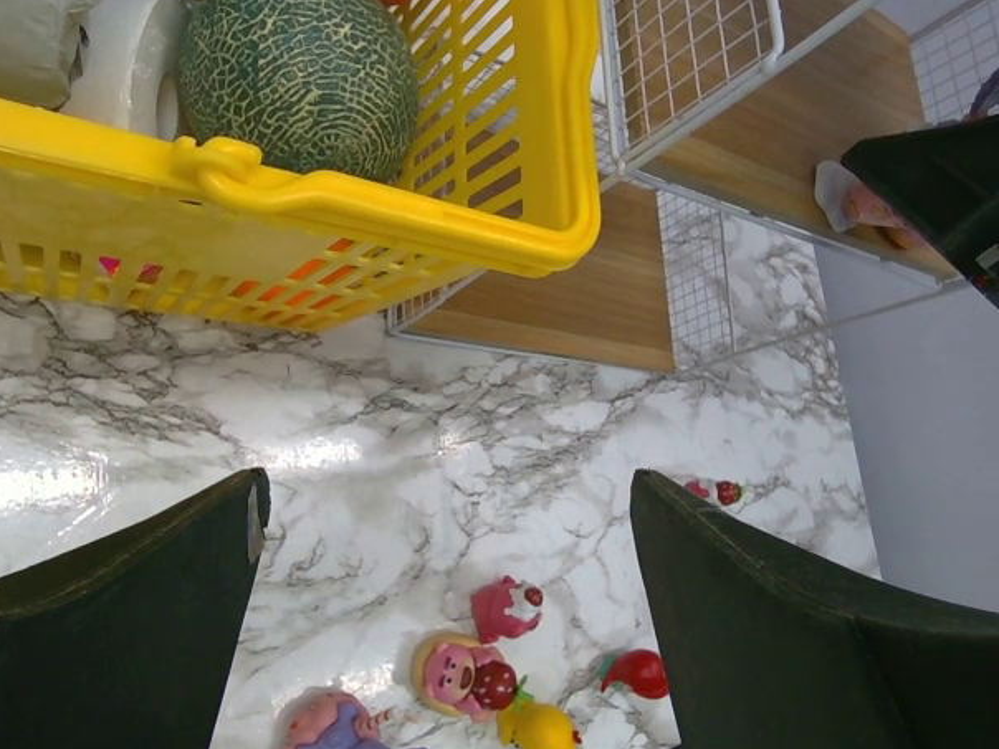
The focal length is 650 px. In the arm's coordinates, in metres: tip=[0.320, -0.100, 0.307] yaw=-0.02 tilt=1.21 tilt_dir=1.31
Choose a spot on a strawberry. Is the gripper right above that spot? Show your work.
Strawberry: at (493, 690)
Going straight down, the gripper lands at: (205, 541)
Offset right in the image ≈ 0.176 m
Offset up in the image ≈ -0.091 m
Image right, in the arm's axes = (cos(yaw), sin(yaw)) = (cos(-0.02), sin(-0.02)) = (1.000, -0.020)
Image up, in the arm's axes = (-sin(yaw), cos(yaw)) = (0.020, 1.000)
Move = offset right × image right + offset up × image up = 0.176 × (1.000, -0.020) + (-0.091) × (0.020, 1.000) = (0.174, -0.095) m
Goal = tip + move = (0.320, -0.100) + (0.174, -0.095) = (0.494, -0.195) m
Length of the move = √(0.174² + (-0.095)²) = 0.198 m
Lined up (within 0.02 m)? 0.198 ≥ 0.02, so no
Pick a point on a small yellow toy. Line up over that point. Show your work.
Small yellow toy: at (541, 731)
Going straight down, the gripper lands at: (205, 541)
Offset right in the image ≈ 0.217 m
Offset up in the image ≈ -0.121 m
Image right, in the arm's axes = (cos(yaw), sin(yaw)) = (cos(-0.02), sin(-0.02)) = (1.000, -0.020)
Image up, in the arm's axes = (-sin(yaw), cos(yaw)) = (0.020, 1.000)
Move = offset right × image right + offset up × image up = 0.217 × (1.000, -0.020) + (-0.121) × (0.020, 1.000) = (0.215, -0.125) m
Goal = tip + move = (0.320, -0.100) + (0.215, -0.125) = (0.535, -0.225) m
Length of the move = √(0.215² + (-0.125)²) = 0.249 m
Lined up before the move (within 0.02 m)? 0.249 ≥ 0.02, so no
